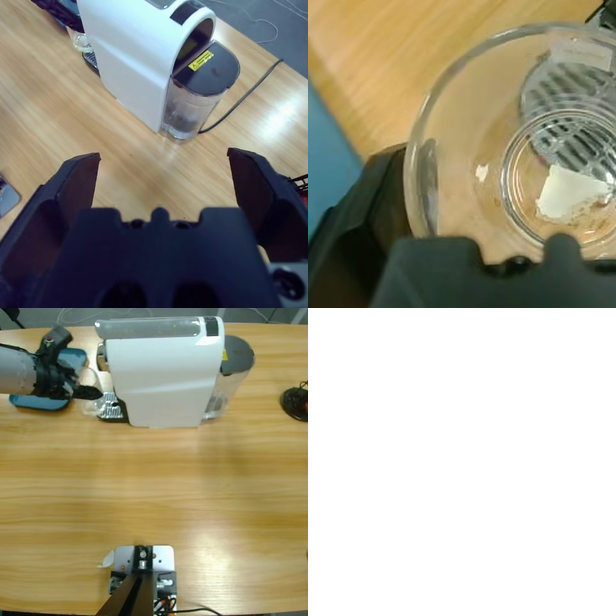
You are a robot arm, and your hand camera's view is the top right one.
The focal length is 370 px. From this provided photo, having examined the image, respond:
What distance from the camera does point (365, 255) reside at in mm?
91

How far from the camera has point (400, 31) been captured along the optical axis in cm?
22.9

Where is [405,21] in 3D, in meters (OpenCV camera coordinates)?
(-0.031, -0.076, 0.229)

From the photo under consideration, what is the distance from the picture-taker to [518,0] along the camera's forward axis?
0.210 meters

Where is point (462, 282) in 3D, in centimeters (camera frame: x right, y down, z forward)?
(0.0, 1.8, 5.3)

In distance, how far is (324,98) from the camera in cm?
23.8

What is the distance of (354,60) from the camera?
0.235 meters

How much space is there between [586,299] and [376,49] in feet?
0.695

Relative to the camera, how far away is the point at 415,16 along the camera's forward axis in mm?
227

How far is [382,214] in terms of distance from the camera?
0.096 metres

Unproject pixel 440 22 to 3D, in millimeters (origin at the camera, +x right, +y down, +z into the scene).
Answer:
(-12, -75, 222)

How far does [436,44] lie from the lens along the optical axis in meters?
0.221

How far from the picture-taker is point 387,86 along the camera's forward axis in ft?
0.745
